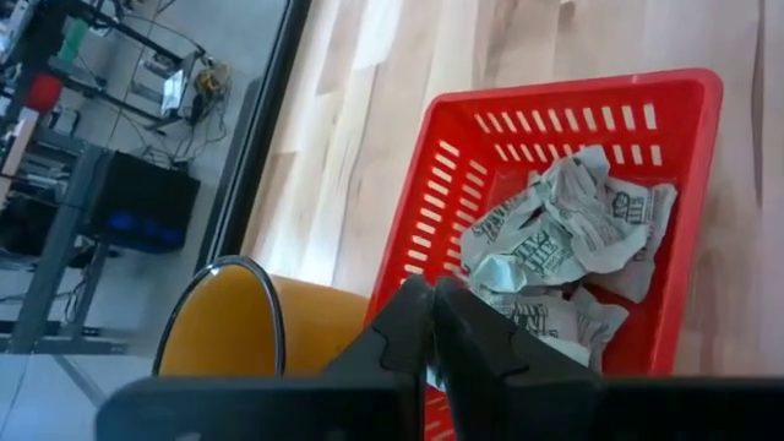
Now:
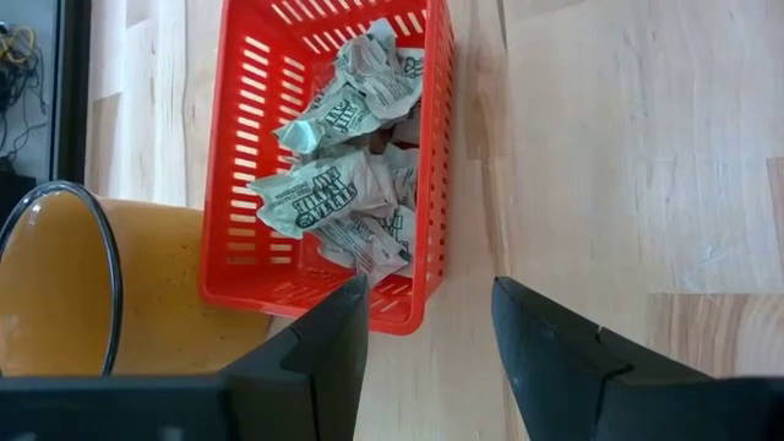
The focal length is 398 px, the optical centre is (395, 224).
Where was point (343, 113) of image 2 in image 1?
[540, 247]
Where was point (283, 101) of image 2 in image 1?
[461, 206]
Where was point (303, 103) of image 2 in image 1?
[479, 209]
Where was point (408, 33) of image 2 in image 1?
[623, 164]
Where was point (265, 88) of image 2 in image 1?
[447, 193]
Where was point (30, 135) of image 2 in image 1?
[206, 146]
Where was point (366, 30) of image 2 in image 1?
[574, 153]
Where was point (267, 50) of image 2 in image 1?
[457, 154]
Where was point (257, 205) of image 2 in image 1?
hidden
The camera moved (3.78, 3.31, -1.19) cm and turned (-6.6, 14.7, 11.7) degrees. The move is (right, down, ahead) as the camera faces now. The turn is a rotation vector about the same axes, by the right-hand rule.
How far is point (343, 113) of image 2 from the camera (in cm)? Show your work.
Match in image 1: (540, 247)
Lens distortion: small
Without the rotation = (540, 247) rotated by (6.6, -14.7, -11.7) degrees = (430, 183)
Shift in x = 430 - 343 = 87 px
Pixels from centre = 430 - 395 = 35 px
Depth = (focal length · move right - pixels from centre · move ahead) / shift = (398 · 3.78 - 35 · (-1.19)) / 87 = (1504.44 - (-41.65)) / 87 = 1546.09 / 87 = 17.8 cm
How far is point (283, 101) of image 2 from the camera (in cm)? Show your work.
Match in image 1: (461, 206)
Lens distortion: small
Without the rotation = (461, 206) rotated by (6.6, -14.7, -11.7) degrees = (349, 157)
Shift in x = 349 - 283 = 66 px
Pixels from centre = 349 - 395 = -46 px
Depth = (focal length · move right - pixels from centre · move ahead) / shift = (398 · 3.78 - (-46) · (-1.19)) / 66 = (1504.44 - 54.74) / 66 = 1449.7 / 66 = 22.0 cm
